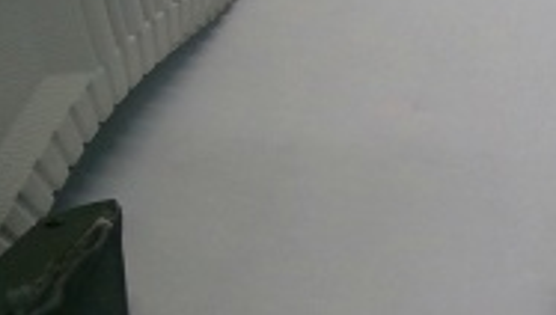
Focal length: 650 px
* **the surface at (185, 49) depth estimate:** 15.0 cm
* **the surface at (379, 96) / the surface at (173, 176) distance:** 4.6 cm
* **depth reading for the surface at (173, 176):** 12.5 cm
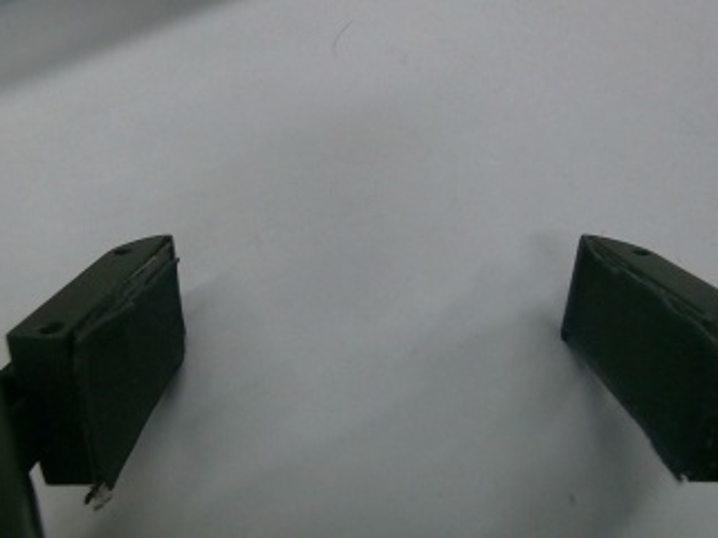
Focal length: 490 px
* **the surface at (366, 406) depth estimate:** 9.7 cm
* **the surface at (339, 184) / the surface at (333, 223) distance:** 1.1 cm
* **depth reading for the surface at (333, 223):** 11.5 cm
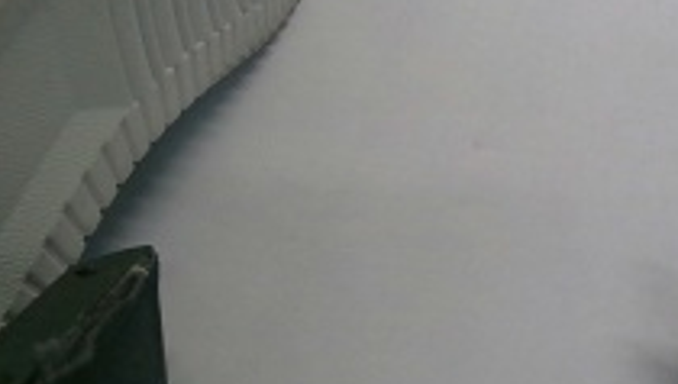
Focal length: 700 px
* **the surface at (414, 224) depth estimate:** 12.3 cm
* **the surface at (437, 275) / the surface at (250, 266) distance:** 3.1 cm
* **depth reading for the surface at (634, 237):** 11.9 cm
